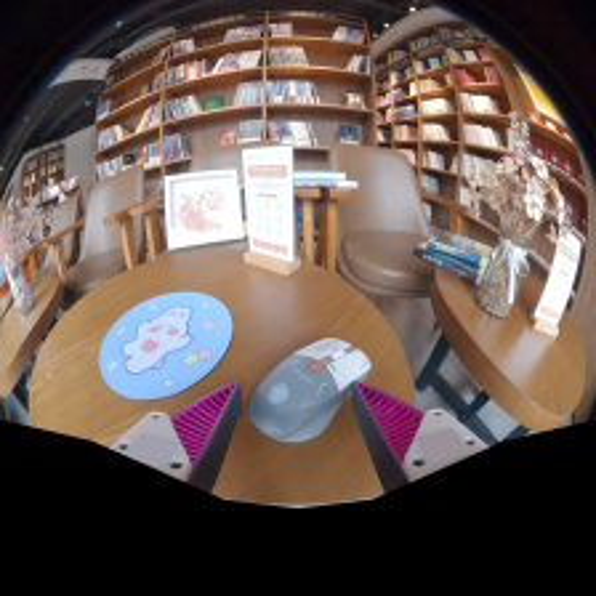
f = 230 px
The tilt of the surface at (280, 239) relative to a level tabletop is 90°.
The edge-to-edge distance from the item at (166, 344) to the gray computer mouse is 7 centimetres.
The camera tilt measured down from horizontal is 35°.
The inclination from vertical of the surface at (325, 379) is 77°.
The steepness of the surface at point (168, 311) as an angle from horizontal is 1°.
